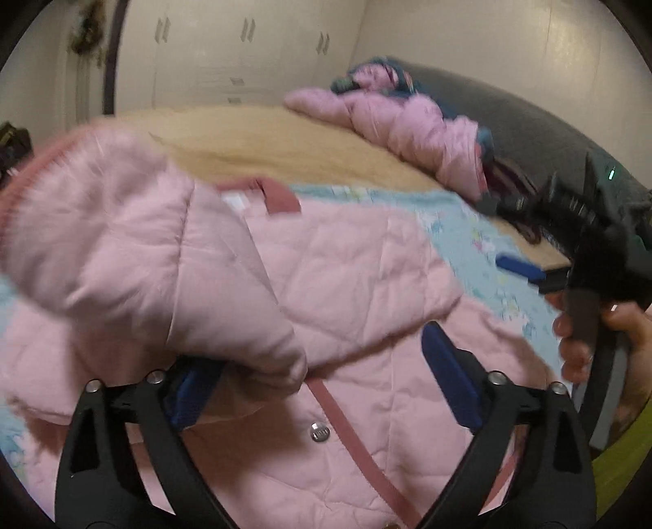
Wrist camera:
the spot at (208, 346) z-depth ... 8 centimetres.
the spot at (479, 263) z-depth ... 43 centimetres.
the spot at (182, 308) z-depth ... 7 centimetres.
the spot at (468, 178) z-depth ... 66 centimetres.
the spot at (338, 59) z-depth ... 205 centimetres.
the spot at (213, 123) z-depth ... 79 centimetres.
